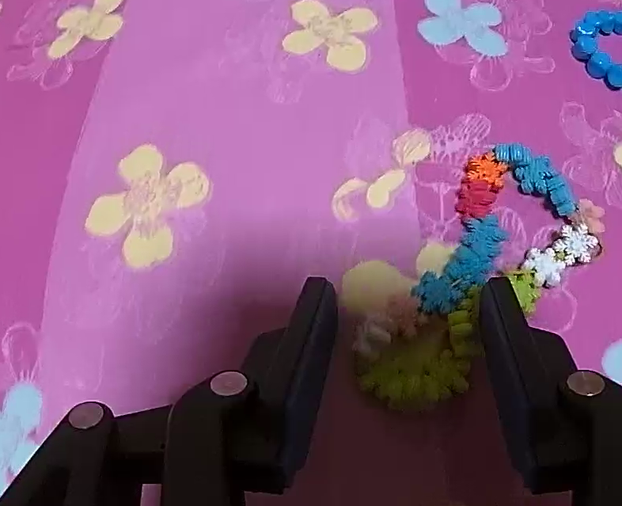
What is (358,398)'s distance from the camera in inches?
4.83

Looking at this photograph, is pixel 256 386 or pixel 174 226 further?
pixel 174 226

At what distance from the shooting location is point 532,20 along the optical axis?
168 mm

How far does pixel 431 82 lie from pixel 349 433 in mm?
116

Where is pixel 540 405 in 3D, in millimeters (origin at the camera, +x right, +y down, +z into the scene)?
(37, 27, 73)

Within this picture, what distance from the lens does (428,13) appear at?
17.0 cm

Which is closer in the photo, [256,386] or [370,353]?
[256,386]

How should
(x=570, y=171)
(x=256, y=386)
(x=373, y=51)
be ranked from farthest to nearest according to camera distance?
(x=373, y=51) > (x=570, y=171) > (x=256, y=386)

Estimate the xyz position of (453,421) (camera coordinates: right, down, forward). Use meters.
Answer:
(0.035, 0.045, 0.119)

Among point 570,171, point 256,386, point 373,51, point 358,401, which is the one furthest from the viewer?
point 373,51

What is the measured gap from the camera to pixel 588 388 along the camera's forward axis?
0.072 meters

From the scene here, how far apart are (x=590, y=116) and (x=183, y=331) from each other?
154 millimetres

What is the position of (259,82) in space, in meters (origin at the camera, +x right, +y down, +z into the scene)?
(-0.019, -0.057, 0.159)

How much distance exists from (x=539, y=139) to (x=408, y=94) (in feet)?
0.156

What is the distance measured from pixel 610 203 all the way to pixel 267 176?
112 mm

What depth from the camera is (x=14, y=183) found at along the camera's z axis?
14.9cm

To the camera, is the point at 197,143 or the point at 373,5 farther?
the point at 373,5

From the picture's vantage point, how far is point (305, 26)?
16.8cm

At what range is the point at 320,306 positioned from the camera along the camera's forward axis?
109 millimetres

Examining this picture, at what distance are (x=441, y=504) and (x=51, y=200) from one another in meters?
0.146

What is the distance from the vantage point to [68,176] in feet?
0.489

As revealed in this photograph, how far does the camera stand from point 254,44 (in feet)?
0.544

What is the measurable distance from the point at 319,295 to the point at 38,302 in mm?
91
